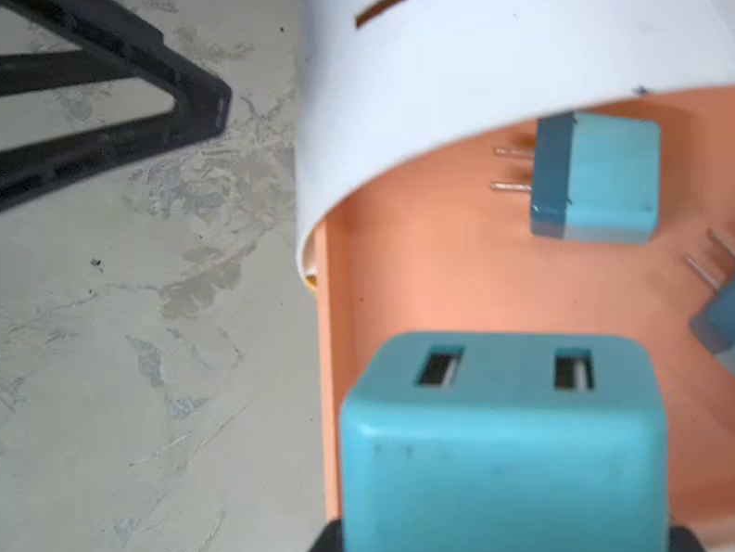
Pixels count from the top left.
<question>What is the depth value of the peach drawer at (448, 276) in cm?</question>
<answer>24.0 cm.</answer>
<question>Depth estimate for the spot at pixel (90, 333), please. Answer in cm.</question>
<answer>49.3 cm.</answer>
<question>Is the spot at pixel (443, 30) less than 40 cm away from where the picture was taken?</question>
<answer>Yes.</answer>
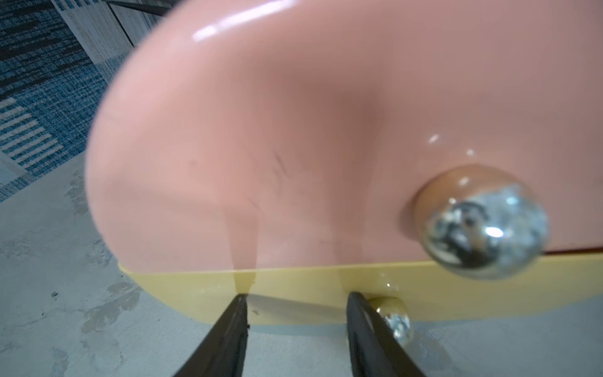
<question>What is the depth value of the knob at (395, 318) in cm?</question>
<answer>9.2 cm.</answer>
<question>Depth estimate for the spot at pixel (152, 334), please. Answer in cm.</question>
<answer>22.3 cm.</answer>
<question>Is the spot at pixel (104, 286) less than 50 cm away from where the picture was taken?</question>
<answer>Yes.</answer>
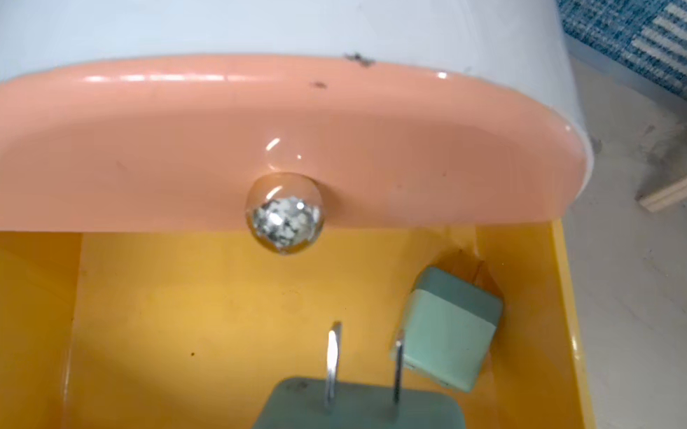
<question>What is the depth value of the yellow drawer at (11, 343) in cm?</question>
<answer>18.1 cm.</answer>
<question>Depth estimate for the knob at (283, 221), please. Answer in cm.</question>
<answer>12.9 cm.</answer>
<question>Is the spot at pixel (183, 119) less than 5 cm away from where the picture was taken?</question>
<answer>No.</answer>
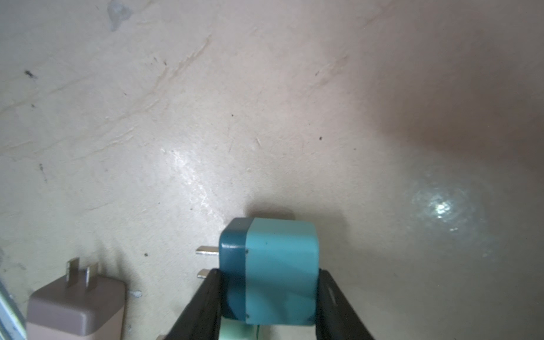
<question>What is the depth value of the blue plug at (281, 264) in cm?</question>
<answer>8.6 cm.</answer>
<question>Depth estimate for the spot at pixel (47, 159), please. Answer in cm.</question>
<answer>13.2 cm.</answer>
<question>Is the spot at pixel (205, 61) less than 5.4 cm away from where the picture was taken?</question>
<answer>No.</answer>
